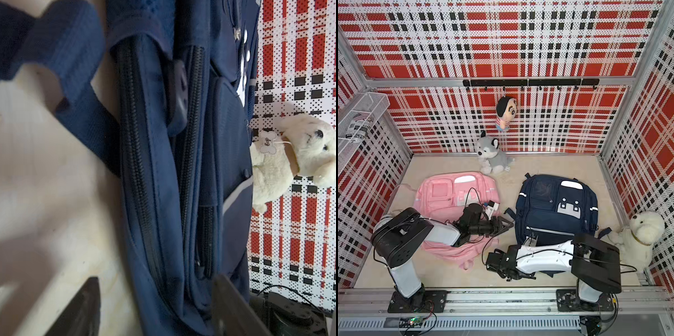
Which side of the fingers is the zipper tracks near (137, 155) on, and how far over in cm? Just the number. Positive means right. -0.8
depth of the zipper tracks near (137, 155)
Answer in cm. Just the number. 11.4
